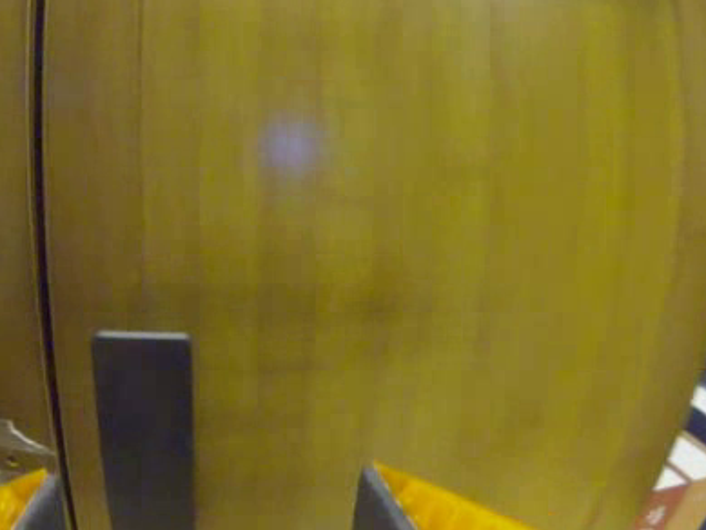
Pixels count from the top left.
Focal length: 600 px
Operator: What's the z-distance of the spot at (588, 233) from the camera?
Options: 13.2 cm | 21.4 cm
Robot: 21.4 cm
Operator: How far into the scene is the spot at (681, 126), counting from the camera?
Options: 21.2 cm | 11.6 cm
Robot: 21.2 cm
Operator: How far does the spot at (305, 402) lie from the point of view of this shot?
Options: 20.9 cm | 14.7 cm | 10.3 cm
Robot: 20.9 cm
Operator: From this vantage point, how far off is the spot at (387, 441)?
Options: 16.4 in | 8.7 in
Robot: 8.7 in
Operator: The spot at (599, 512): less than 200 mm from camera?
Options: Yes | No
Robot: No
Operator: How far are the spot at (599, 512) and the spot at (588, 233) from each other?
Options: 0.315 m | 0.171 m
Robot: 0.171 m
